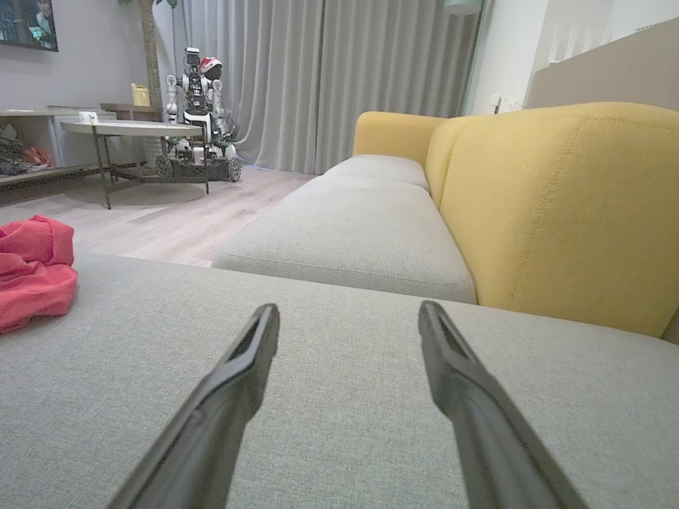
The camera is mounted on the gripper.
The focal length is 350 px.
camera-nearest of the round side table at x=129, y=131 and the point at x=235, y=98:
The round side table at x=129, y=131.
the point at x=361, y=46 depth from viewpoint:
352 centimetres.
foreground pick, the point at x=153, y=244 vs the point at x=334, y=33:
The point at x=153, y=244.
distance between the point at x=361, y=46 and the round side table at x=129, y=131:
244 centimetres.
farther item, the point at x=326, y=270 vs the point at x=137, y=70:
The point at x=137, y=70.
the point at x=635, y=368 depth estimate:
39 centimetres.
